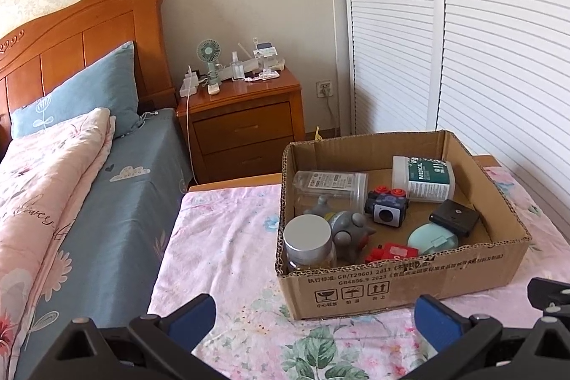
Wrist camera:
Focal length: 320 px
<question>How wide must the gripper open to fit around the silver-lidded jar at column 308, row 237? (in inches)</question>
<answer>1.5 inches</answer>
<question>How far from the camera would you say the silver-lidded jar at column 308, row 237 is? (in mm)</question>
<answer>257 millimeters</answer>
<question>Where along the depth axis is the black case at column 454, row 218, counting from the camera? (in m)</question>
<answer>0.339 meters</answer>
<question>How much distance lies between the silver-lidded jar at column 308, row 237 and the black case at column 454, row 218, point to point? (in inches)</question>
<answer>7.3 inches</answer>
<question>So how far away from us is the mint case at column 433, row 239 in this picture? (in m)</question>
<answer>0.326 meters</answer>
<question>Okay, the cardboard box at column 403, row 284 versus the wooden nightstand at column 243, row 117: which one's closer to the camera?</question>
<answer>the cardboard box</answer>
